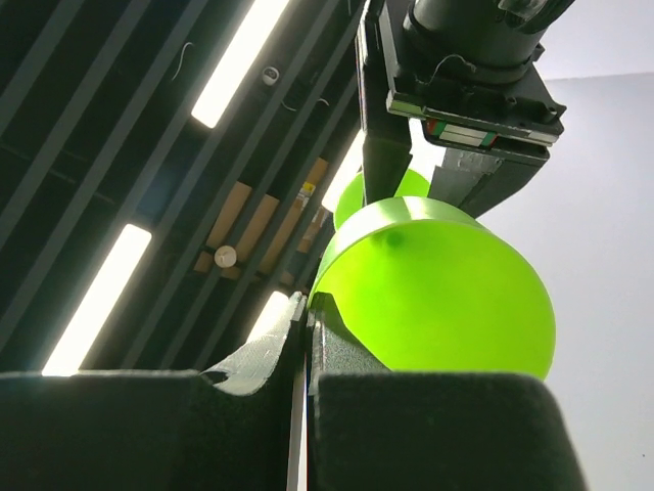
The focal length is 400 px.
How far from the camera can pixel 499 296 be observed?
0.154m

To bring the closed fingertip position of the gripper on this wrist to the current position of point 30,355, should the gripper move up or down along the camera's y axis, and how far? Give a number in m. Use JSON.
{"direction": "down", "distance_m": 0.370}

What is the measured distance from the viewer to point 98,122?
1.442 metres

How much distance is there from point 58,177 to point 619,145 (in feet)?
5.376

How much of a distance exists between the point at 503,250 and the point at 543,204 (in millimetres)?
716

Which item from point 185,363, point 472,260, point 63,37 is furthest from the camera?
point 185,363

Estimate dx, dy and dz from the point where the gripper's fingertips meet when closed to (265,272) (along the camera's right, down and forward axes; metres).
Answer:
(-0.321, 0.090, 1.859)

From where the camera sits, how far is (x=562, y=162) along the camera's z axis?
0.773 meters

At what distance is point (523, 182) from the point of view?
0.193 m

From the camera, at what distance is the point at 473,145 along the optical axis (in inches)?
6.94

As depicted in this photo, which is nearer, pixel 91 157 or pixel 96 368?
pixel 91 157

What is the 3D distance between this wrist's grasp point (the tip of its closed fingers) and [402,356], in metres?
0.052

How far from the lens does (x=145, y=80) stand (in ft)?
4.714

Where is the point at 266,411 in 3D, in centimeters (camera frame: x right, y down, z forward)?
(-0.7, 1.8, 4.5)

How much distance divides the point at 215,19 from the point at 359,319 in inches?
68.41

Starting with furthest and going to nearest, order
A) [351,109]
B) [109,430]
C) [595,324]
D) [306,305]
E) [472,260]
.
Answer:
[351,109] → [595,324] → [472,260] → [306,305] → [109,430]

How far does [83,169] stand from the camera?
1.432m

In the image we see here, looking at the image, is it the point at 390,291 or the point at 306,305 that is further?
the point at 390,291

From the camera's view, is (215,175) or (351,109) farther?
(351,109)

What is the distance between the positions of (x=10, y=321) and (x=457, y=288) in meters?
1.682

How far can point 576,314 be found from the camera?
65.9 cm

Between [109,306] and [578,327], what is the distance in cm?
155.2

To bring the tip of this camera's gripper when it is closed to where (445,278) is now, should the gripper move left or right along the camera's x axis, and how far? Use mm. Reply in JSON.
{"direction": "right", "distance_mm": 57}

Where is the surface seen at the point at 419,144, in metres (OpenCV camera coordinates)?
(0.227, -0.271, 1.021)

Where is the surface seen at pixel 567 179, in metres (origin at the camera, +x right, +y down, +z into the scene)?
(0.449, -0.135, 0.753)

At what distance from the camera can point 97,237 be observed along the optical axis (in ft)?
4.975

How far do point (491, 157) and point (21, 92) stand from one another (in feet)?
5.164
